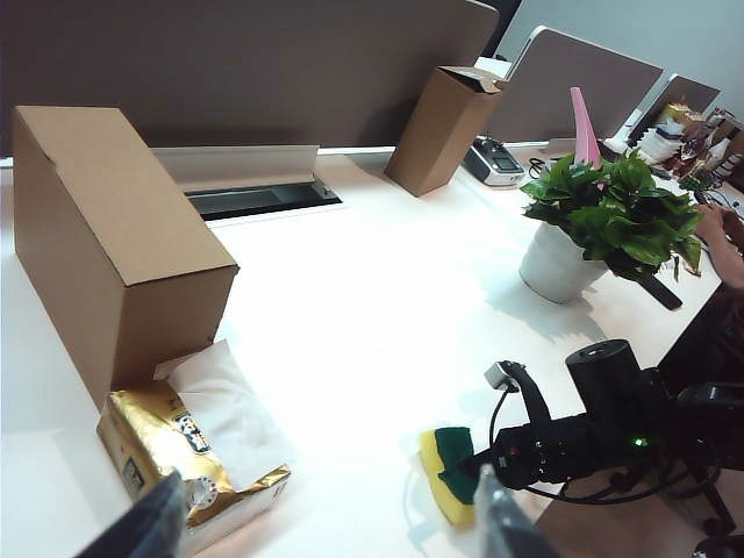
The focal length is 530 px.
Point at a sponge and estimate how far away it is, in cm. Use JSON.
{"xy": [448, 477], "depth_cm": 56.2}
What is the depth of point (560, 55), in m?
1.449
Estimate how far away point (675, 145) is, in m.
2.388
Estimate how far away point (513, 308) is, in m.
0.932
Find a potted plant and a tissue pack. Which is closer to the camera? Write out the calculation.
Potted plant: at (605, 222), depth ~ 85.0 cm
Tissue pack: at (186, 459), depth ~ 41.0 cm
Compare the depths: 41.0 < 85.0
Answer: tissue pack
